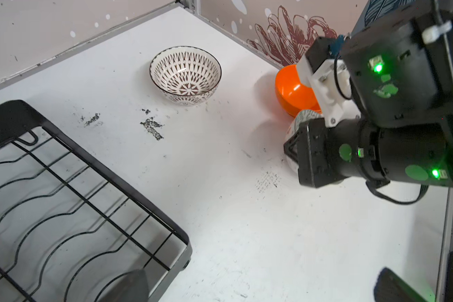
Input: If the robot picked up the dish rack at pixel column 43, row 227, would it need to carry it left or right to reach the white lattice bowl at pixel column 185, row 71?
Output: right
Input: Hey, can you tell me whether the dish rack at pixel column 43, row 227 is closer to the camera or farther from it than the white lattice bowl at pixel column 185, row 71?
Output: closer
